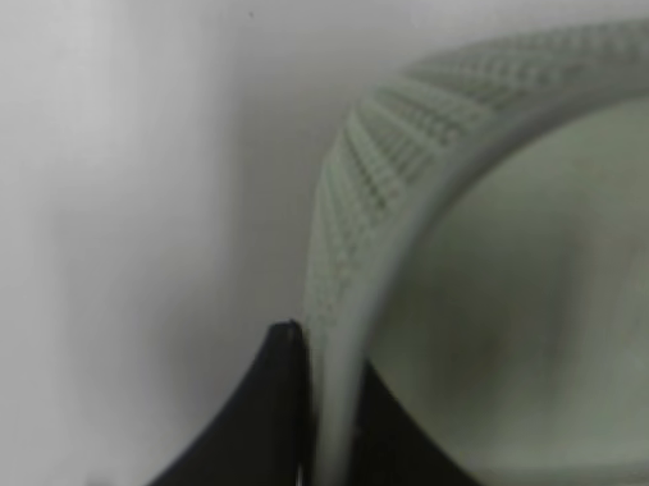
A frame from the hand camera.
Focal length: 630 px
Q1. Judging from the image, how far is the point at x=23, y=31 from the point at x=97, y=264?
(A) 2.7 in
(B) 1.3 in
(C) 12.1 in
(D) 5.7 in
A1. A

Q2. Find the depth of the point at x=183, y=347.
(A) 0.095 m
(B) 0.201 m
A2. B

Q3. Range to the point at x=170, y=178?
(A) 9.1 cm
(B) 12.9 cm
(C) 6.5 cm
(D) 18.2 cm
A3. D

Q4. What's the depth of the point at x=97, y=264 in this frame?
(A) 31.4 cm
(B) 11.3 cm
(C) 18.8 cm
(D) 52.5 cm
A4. C

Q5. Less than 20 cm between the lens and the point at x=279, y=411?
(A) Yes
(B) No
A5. A

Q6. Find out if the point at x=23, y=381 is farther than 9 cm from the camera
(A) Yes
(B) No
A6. A

